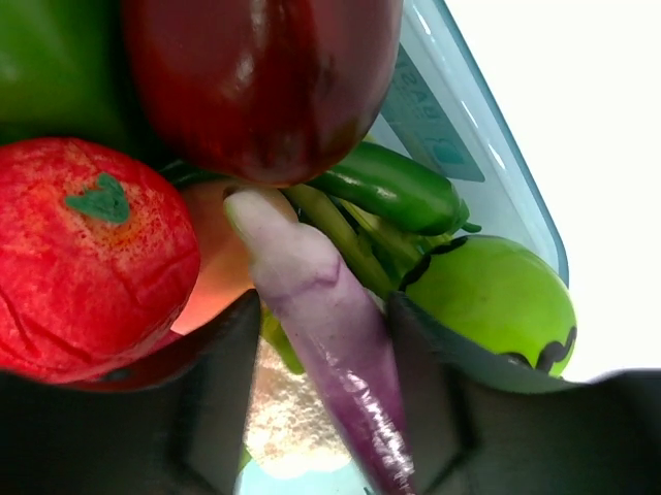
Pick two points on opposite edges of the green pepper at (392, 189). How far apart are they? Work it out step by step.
Physical size ≈ 2.9 cm
Edges: (380, 216), (408, 158)
Size in the image = sqrt((408 - 380)^2 + (216 - 158)^2) = 64 px
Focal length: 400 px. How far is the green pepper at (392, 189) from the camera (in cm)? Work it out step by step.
Distance from the camera = focal length * physical size / size in the image = 400 * 2.9 / 64 = 18.1 cm
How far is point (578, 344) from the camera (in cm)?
38.4
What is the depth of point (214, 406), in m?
0.090
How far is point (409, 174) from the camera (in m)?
0.182
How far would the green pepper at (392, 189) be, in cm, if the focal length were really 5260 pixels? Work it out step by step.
Distance from the camera = focal length * physical size / size in the image = 5260 * 2.9 / 64 = 238.3 cm
